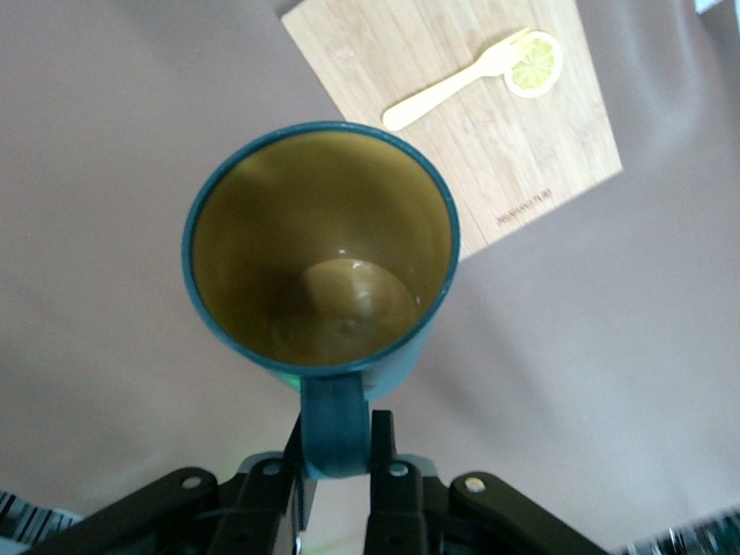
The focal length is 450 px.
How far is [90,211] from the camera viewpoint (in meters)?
0.486

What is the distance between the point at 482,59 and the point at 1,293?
23.61 inches

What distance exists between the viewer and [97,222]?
0.495 metres

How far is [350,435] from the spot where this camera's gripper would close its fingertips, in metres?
0.044

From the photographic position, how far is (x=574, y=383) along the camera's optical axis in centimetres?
75.6

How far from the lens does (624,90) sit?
1.574 ft

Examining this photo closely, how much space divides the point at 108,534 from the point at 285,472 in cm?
4.1

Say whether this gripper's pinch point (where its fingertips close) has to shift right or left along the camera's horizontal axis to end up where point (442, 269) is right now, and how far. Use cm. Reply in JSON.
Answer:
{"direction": "right", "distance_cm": 3.3}

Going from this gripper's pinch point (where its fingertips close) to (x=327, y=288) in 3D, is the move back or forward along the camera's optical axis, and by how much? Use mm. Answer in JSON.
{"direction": "forward", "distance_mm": 41}

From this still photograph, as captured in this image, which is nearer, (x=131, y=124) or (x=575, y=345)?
(x=131, y=124)

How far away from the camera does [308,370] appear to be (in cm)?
12.2

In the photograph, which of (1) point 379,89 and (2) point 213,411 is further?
(2) point 213,411

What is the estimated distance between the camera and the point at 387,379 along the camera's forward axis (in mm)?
160

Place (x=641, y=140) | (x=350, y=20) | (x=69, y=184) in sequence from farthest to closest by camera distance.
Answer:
(x=641, y=140), (x=69, y=184), (x=350, y=20)

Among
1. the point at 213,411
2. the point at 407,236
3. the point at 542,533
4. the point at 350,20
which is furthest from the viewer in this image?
the point at 213,411

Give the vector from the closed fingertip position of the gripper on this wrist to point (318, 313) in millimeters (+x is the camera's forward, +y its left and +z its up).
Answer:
(38, 14, 48)

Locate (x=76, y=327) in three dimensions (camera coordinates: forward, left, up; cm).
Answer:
(56.9, 38.0, -5.8)

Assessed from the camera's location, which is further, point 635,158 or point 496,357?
point 496,357

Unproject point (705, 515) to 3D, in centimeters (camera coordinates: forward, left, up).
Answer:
(111.5, -83.2, -58.3)

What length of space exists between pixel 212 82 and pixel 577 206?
1.450ft

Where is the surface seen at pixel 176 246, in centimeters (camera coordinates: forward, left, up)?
(52.4, 23.1, 4.2)

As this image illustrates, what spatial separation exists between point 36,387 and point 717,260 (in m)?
0.979

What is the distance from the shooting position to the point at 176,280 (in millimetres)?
548

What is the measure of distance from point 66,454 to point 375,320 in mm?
741

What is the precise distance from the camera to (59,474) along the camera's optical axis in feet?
2.371

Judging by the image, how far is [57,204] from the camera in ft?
1.566

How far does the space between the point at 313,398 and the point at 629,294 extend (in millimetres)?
659
